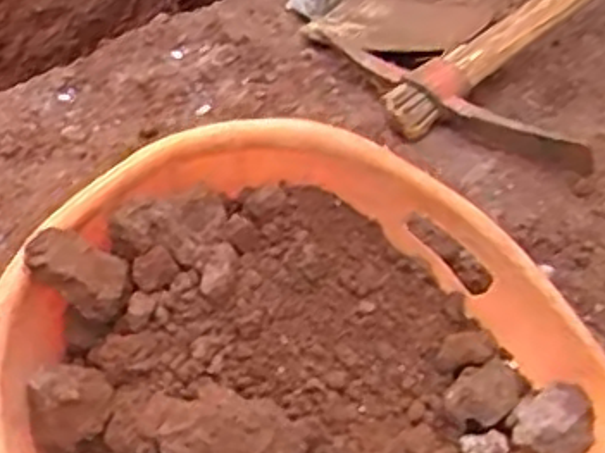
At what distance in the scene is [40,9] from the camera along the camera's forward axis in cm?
150.4

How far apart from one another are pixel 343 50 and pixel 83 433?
70.4 cm

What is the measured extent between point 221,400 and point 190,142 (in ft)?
0.658

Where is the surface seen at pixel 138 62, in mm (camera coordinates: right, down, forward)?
(-215, -215, 1250)

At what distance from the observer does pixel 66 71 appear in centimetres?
124.1

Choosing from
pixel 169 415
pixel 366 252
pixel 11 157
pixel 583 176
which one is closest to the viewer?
pixel 169 415

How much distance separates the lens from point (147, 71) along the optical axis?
4.054 feet

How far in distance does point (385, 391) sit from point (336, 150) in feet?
0.638

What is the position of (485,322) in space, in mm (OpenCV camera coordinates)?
(153, 81, 815)

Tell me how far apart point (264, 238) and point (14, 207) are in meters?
0.406

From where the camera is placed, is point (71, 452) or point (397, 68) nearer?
point (71, 452)

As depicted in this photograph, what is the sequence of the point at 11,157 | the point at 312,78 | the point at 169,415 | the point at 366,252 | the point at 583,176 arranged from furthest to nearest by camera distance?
the point at 312,78
the point at 11,157
the point at 583,176
the point at 366,252
the point at 169,415

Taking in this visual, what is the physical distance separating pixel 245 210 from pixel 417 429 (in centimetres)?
21.3

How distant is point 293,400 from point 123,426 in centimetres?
12.4

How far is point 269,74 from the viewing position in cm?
122.3

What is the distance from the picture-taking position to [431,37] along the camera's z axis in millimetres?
1271

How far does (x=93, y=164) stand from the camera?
42.65 inches

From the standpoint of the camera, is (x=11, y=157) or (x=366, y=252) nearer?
(x=366, y=252)

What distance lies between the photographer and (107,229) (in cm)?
73.6

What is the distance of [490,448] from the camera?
72.1 cm

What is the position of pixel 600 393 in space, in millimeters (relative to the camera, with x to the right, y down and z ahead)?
(229, 128, 753)

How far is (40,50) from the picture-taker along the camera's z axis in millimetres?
1496

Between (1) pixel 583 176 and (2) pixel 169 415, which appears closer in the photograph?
(2) pixel 169 415
